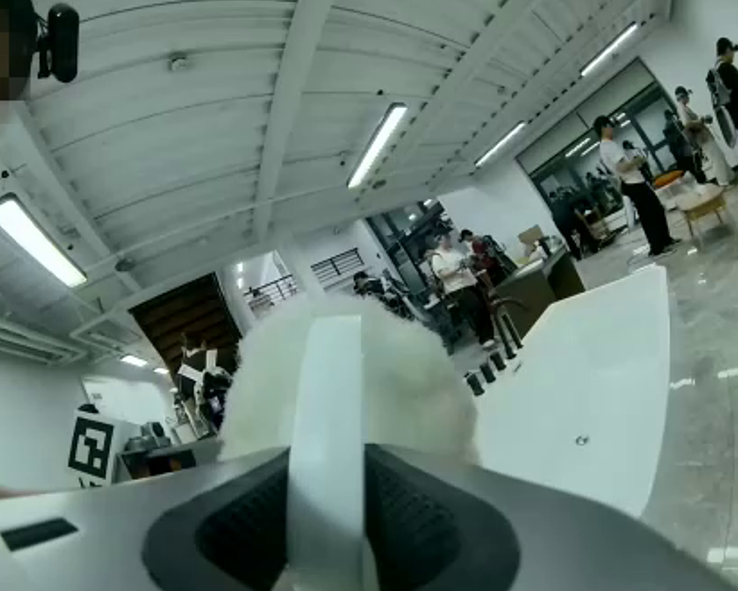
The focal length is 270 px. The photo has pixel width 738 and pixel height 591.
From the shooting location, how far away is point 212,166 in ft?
6.673

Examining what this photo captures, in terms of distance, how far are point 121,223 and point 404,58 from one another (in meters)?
2.958

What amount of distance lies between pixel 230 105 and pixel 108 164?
38.33 inches

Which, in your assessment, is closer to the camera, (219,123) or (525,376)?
(525,376)

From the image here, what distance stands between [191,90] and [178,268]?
83.16 inches

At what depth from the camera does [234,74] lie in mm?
1407

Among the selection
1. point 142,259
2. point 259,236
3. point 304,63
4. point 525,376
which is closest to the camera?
point 525,376

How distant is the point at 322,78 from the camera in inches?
73.18

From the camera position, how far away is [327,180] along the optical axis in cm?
339.7

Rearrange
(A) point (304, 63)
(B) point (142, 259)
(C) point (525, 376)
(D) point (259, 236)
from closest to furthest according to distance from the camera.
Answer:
(C) point (525, 376)
(A) point (304, 63)
(B) point (142, 259)
(D) point (259, 236)

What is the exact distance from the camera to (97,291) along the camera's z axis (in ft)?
7.336

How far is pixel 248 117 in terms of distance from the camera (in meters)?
1.821

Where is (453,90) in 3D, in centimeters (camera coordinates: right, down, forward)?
(99.8, -232.5, 268.1)

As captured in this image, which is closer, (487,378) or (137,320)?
(487,378)

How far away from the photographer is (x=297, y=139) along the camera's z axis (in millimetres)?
2387

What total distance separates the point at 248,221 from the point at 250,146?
1.246 meters

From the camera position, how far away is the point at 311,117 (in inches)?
87.47

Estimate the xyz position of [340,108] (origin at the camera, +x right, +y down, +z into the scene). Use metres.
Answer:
(-0.240, -1.783, 2.313)

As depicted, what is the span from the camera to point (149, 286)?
8.445 feet

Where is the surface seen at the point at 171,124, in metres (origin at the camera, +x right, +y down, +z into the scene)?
(-1.325, -1.208, 1.429)

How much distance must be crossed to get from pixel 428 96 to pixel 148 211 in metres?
3.207

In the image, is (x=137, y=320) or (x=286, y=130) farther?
(x=137, y=320)

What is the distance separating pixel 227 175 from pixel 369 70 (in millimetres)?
1593
